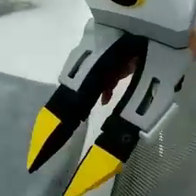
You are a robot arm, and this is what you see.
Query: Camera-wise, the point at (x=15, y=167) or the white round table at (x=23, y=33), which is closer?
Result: The point at (x=15, y=167) is nearer.
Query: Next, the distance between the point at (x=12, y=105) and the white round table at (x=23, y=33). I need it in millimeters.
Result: They're about 279 mm apart.
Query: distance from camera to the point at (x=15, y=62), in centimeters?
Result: Somewhere near 32.9 cm.
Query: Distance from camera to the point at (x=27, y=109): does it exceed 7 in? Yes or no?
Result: yes
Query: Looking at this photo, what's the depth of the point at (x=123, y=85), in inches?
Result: Estimated at 15.4 in.
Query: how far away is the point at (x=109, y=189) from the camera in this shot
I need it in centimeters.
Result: Somewhere near 20.1 cm.
